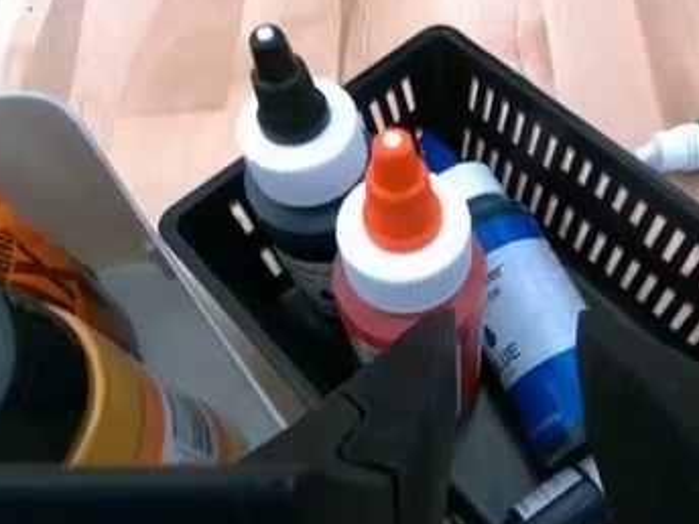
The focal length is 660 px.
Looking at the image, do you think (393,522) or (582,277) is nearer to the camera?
(393,522)

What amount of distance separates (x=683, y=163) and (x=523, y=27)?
10.1 centimetres

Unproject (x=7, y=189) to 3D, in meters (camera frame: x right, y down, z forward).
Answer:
(-0.096, -0.021, 0.204)

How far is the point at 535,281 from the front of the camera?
18.6 cm

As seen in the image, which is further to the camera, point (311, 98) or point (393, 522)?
point (311, 98)

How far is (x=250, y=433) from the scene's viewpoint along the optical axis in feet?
0.706

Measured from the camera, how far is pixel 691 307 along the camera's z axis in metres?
0.188

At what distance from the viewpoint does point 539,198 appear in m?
0.215

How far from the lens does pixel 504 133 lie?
0.695ft

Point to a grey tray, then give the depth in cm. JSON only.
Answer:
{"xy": [72, 204], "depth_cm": 21.3}

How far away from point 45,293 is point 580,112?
198mm

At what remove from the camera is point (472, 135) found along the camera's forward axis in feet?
0.742

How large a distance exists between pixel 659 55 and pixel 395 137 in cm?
20.9

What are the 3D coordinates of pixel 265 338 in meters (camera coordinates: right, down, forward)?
(-0.020, 0.019, 0.174)

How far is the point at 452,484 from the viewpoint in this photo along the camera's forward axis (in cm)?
20.0

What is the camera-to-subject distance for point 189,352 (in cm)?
23.2

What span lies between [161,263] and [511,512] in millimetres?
144

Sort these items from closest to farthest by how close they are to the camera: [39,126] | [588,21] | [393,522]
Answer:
[393,522]
[39,126]
[588,21]
